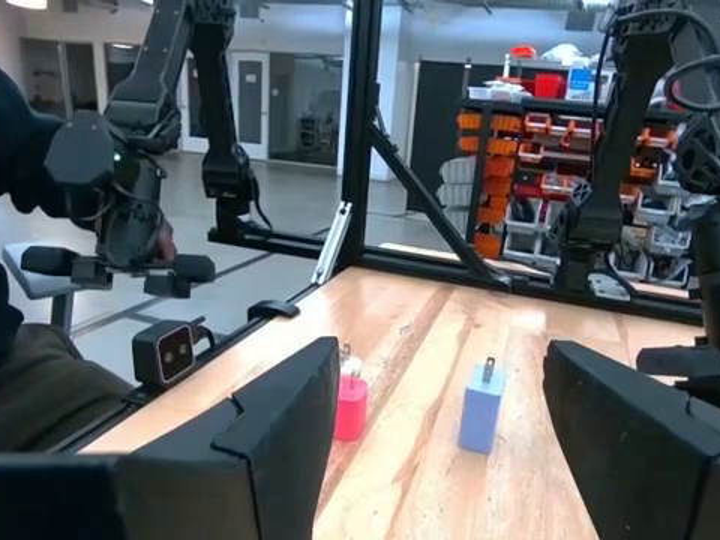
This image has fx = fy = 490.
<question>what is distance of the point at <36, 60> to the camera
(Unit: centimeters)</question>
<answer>Roughly 470.7 centimeters.</answer>
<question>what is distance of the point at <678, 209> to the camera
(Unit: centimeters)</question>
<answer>Roughly 184.7 centimeters.</answer>
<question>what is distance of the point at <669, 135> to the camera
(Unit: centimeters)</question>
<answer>Roughly 184.8 centimeters.</answer>
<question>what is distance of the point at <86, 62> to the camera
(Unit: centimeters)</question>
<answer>Roughly 467.3 centimeters.</answer>
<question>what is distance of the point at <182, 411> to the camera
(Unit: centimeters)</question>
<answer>Roughly 41.1 centimeters.</answer>
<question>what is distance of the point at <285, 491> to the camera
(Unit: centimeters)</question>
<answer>Roughly 7.1 centimeters.</answer>
